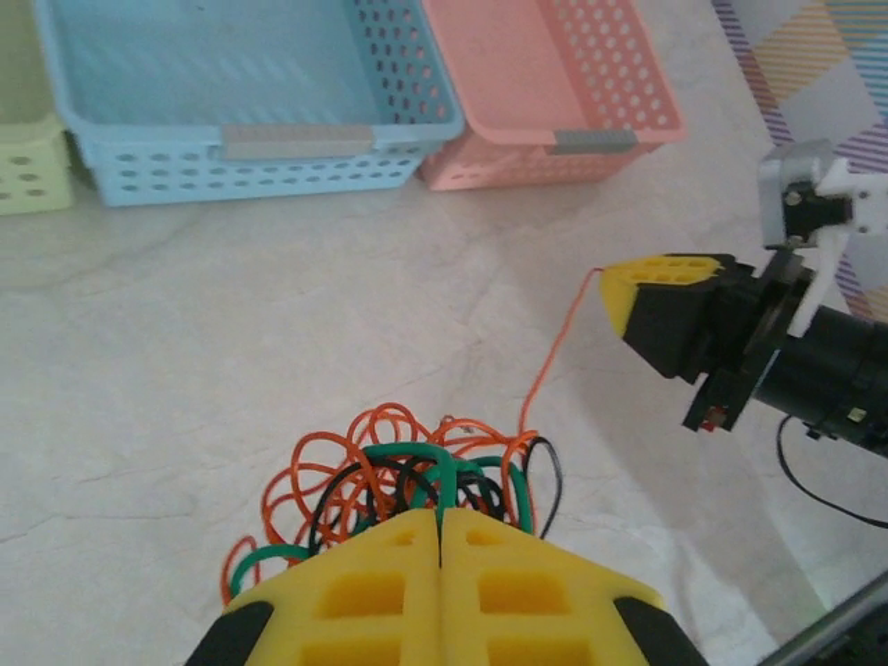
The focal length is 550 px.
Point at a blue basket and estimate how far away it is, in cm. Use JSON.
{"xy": [196, 100], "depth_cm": 34.7}
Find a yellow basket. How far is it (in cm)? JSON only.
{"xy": [35, 183], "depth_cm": 26.6}
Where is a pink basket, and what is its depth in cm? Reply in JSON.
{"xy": [565, 96], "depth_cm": 49.9}
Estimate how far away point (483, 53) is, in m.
0.471
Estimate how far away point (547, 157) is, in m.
0.390
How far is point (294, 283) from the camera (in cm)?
34.2
